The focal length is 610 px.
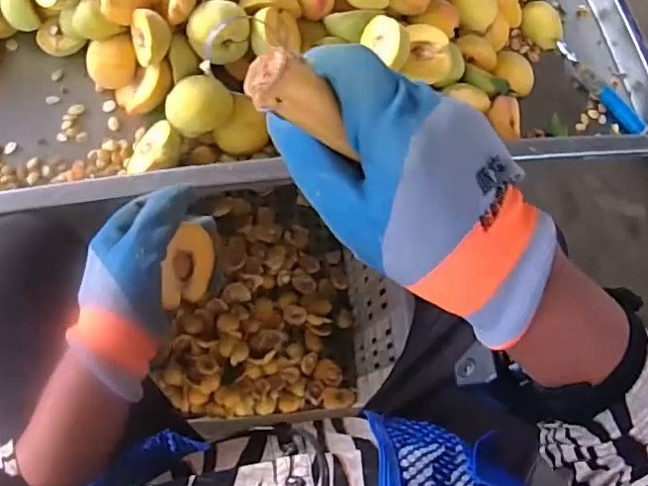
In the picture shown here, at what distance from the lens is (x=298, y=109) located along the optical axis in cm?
23.2

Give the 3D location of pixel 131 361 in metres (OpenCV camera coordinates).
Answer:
(-0.125, 0.078, 0.380)

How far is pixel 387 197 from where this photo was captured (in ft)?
0.794

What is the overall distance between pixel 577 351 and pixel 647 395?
0.196 ft

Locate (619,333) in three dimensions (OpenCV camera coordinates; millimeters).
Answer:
(153, 44, 284)

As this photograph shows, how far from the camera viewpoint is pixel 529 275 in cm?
25.5

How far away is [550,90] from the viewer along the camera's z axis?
70.8cm

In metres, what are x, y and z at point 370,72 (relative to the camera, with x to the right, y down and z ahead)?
(0.020, -0.067, 0.235)

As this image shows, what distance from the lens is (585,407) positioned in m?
0.298

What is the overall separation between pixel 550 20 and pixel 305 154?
1.895 feet

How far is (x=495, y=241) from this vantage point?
25.1cm

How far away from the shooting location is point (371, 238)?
25.6 centimetres

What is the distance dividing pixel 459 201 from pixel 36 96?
1.696ft

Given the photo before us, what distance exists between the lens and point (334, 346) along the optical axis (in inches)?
37.55

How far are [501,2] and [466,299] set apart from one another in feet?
1.690

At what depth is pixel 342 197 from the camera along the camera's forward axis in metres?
0.257

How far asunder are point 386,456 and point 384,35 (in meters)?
0.373
